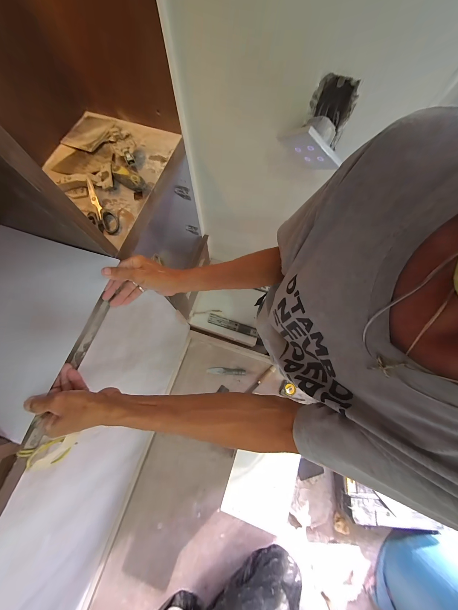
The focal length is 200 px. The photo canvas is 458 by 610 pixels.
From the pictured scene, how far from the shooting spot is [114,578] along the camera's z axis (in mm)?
811

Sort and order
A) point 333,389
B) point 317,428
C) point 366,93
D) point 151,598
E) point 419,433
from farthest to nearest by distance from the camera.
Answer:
point 151,598 > point 366,93 > point 333,389 > point 317,428 > point 419,433

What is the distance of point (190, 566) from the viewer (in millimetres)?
822

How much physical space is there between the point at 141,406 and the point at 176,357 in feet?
2.33

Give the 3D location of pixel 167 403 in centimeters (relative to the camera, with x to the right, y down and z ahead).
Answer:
(-9.3, 15.0, 30.2)

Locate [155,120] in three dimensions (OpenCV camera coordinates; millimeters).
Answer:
(-168, -424, 456)

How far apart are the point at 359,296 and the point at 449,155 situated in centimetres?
12.0

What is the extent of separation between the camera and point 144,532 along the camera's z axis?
84.7 cm

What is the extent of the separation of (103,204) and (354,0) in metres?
0.48

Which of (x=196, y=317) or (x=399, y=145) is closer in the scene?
(x=399, y=145)

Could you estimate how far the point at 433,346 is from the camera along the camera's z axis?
146 millimetres

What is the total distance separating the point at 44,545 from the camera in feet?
1.34

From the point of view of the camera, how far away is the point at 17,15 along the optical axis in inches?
12.95

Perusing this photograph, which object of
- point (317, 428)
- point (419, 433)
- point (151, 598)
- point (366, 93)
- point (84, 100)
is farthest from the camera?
point (151, 598)

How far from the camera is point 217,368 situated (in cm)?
102.9

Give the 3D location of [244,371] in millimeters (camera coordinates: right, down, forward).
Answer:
(77, 340, 1009)

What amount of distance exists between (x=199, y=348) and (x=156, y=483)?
60.8cm

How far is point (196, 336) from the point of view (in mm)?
1038

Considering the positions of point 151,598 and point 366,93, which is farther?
point 151,598

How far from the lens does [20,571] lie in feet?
1.18

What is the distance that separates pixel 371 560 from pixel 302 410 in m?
1.23

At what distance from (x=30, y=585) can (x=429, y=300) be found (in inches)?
32.85

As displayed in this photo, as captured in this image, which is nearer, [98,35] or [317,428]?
[317,428]
